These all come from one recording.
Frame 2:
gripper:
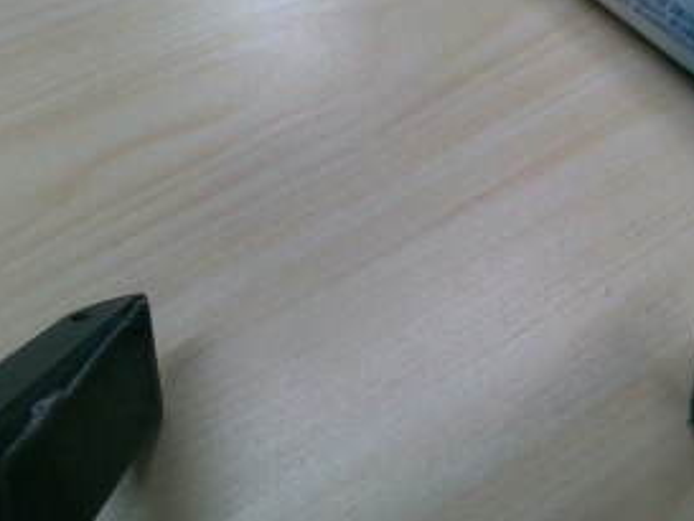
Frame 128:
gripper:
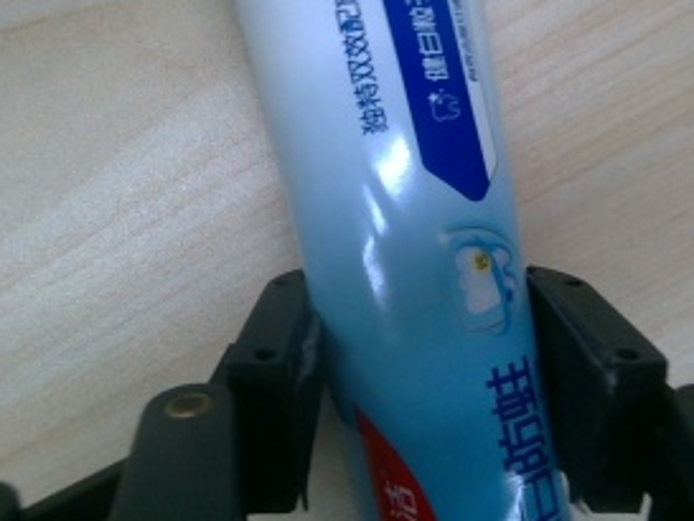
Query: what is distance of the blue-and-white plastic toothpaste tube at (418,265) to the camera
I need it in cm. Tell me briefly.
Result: Close to 7.5 centimeters.
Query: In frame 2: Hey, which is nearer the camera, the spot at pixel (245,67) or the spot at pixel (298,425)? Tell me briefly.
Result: Should be the spot at pixel (298,425).
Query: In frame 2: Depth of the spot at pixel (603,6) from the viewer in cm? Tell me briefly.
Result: The depth is 14.7 centimeters.
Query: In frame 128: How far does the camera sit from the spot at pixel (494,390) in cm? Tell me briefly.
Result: Maybe 7.5 centimeters.
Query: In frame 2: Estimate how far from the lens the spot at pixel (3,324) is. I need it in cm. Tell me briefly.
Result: Looks like 11.0 centimeters.
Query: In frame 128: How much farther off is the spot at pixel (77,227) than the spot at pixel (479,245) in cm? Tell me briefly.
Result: Looks like 3.3 centimeters.
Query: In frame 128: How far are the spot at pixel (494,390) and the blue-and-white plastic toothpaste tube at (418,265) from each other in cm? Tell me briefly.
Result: I'd say 2.0 centimeters.
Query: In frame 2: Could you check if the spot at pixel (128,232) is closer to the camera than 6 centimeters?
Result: Nope.
